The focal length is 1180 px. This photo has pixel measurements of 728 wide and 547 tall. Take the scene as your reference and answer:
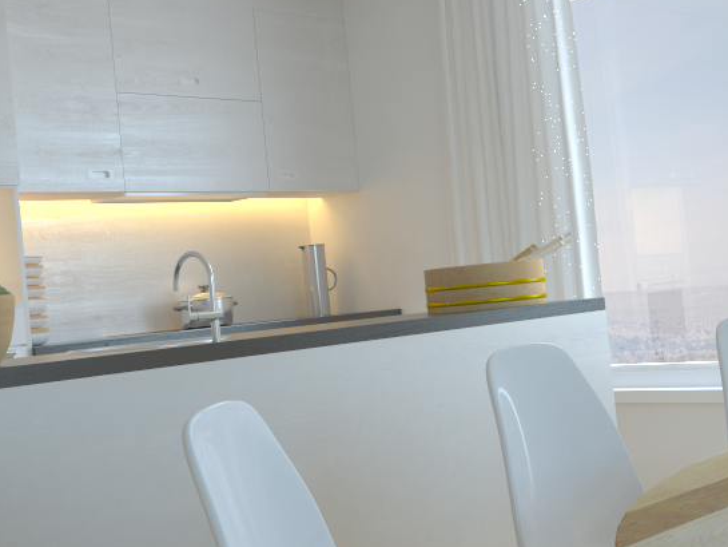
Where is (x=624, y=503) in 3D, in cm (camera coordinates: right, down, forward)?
(51, 45, 232)

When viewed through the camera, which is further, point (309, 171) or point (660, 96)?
point (309, 171)

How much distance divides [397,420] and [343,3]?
336cm

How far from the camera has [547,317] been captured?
3.52 metres

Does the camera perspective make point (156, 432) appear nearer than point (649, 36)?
Yes

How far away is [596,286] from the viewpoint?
492cm

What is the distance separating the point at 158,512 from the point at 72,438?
0.87 feet

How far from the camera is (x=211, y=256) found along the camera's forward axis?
5.68m

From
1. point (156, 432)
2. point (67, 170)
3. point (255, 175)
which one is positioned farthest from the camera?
point (255, 175)

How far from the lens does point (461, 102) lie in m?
5.33

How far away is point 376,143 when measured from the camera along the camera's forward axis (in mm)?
5793

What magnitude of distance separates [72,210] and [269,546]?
3.83m

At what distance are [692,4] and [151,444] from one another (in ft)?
10.4

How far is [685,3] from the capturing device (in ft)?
15.5

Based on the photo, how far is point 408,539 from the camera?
3015 millimetres

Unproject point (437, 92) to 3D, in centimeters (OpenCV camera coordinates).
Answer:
(34, -84, 551)

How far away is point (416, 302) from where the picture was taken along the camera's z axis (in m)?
5.66

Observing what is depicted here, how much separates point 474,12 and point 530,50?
36 centimetres

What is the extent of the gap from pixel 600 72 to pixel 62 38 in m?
2.23

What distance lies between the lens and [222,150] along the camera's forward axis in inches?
208

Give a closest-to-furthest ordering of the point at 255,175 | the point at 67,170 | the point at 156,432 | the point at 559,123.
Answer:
the point at 156,432
the point at 67,170
the point at 559,123
the point at 255,175

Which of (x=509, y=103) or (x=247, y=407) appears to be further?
(x=509, y=103)

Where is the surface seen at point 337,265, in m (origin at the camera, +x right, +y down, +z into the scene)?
(-0.14, -0.04, 6.03)
